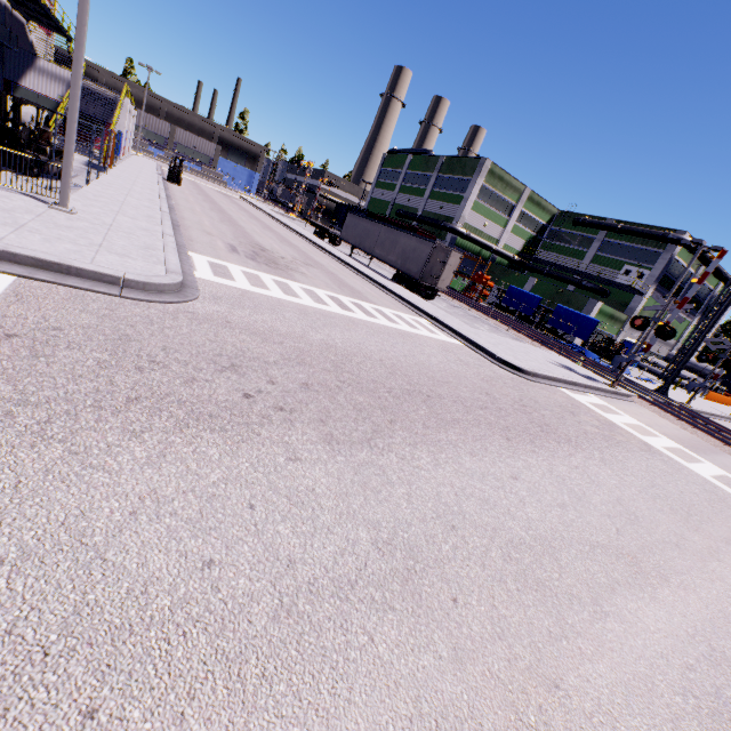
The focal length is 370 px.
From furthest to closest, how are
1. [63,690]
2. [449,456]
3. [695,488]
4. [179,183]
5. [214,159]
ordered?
[214,159] → [179,183] → [695,488] → [449,456] → [63,690]

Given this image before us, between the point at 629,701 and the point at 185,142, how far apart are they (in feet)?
291

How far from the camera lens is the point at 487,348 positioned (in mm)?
14938

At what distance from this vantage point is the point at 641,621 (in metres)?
4.06

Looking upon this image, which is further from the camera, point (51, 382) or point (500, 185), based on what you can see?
point (500, 185)

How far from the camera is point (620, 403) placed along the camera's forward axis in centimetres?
1708

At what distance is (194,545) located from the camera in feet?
9.47

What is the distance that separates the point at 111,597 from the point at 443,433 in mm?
5215

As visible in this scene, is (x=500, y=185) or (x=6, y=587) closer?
(x=6, y=587)

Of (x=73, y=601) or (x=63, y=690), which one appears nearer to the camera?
(x=63, y=690)

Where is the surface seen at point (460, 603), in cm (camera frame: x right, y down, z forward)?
(88, 219, 335)

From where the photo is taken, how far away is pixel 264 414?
16.2ft

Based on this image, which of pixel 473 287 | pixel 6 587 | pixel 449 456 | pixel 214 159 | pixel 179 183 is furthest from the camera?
pixel 214 159

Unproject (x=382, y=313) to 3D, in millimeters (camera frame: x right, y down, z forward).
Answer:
(668, -2097, 14750)

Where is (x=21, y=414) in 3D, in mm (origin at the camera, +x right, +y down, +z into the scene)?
(-3202, 451, 3398)

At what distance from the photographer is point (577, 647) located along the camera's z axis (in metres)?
3.41

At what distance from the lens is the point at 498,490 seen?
5.48 m

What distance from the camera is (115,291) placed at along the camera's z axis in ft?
21.5

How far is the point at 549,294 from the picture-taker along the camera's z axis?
42.3 m

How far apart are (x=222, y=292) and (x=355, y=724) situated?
8695 mm

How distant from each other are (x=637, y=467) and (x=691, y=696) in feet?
22.6

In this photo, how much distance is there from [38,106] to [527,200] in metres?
50.0

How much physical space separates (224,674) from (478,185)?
4942cm
